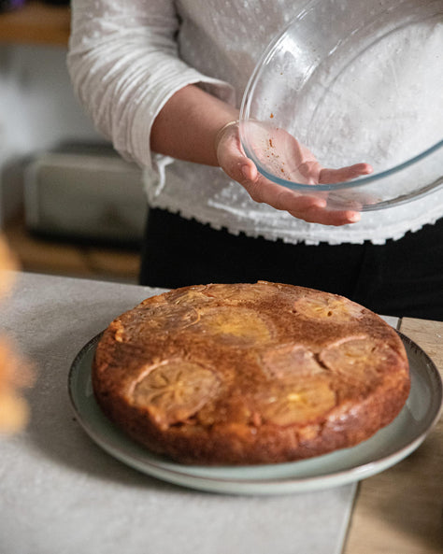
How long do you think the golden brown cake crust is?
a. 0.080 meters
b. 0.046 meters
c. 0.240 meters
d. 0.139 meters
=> c.
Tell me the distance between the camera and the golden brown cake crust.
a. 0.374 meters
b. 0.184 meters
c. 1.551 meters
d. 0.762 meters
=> d.
